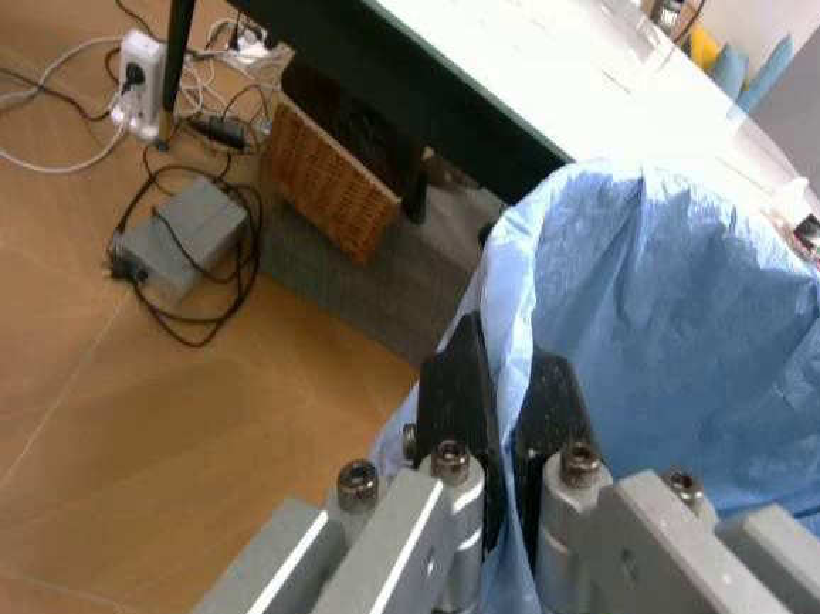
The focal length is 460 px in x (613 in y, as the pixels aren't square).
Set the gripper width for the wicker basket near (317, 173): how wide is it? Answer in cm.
16.7
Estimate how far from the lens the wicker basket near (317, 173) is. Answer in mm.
989
